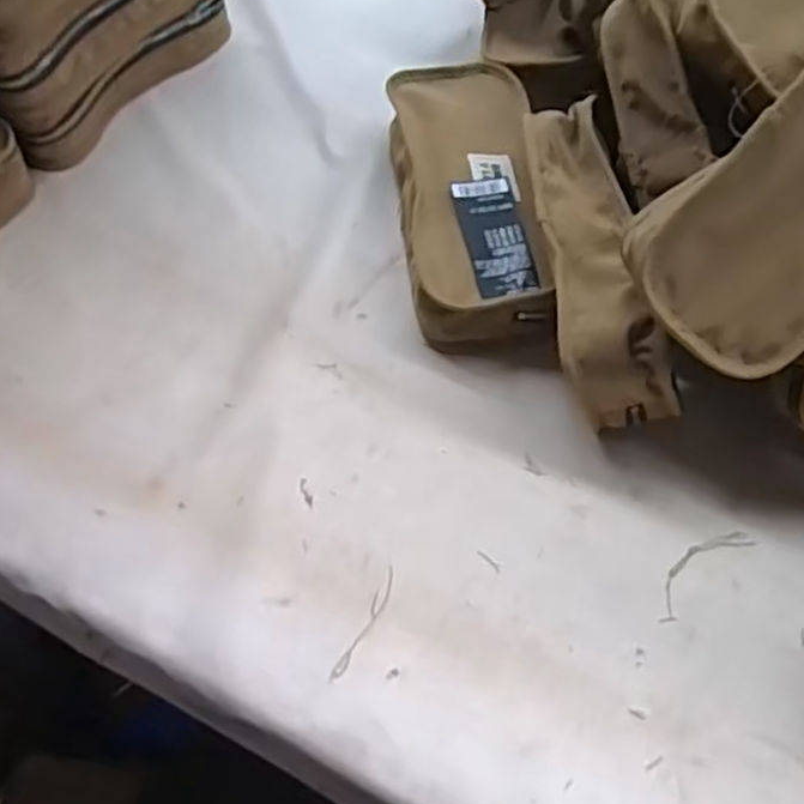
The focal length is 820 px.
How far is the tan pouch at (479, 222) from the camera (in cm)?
50.5
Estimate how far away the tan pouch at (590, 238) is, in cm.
46.0
